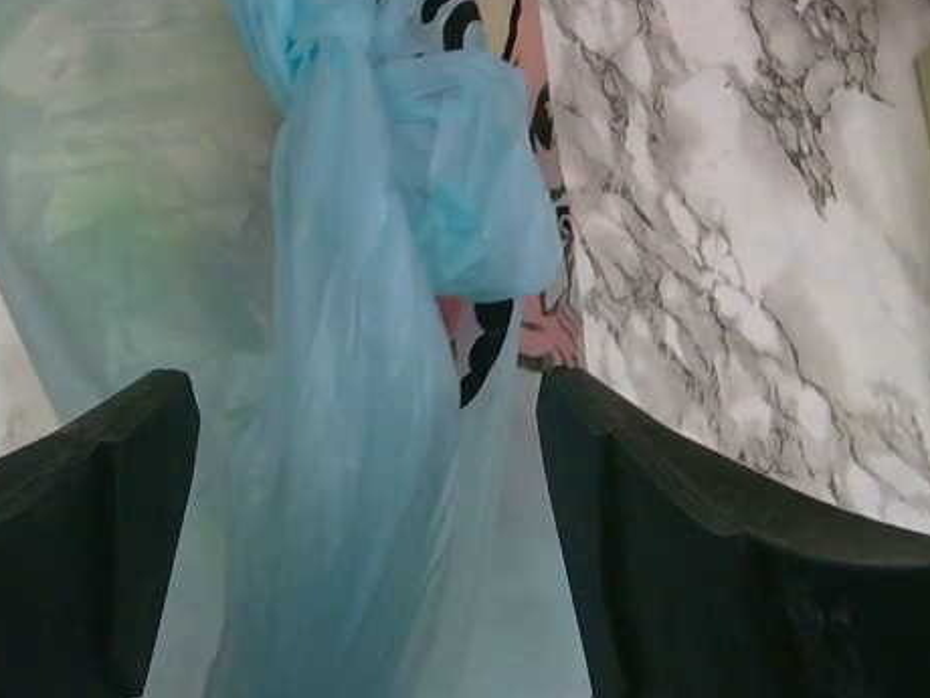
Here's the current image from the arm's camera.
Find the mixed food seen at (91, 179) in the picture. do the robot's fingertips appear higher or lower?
lower
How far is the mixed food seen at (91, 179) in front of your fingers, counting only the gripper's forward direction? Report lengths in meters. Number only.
0.091
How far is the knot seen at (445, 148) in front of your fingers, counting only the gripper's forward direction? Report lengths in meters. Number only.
0.039
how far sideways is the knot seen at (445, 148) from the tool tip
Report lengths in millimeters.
right: 15
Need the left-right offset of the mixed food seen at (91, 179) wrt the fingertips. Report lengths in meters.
left: 0.083
